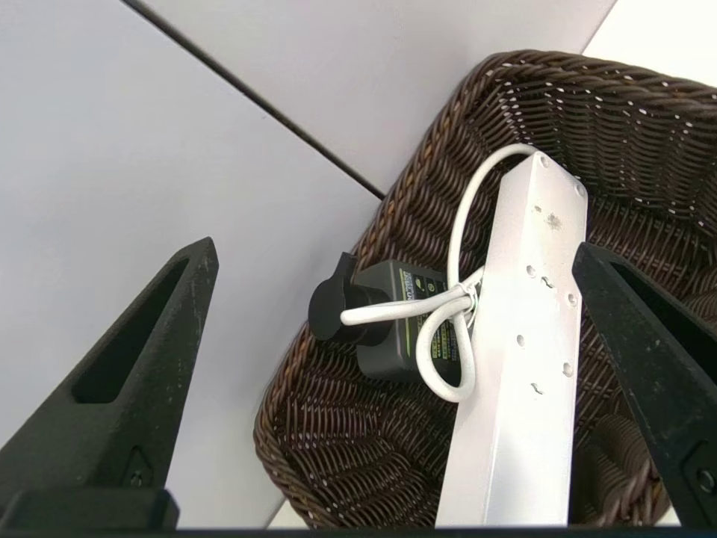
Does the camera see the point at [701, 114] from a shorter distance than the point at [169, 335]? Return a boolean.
False
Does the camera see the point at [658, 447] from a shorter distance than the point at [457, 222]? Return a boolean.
True
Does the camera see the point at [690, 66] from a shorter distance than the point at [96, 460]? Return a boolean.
False
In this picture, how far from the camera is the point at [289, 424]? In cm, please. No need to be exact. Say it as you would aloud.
Thirty-one centimetres
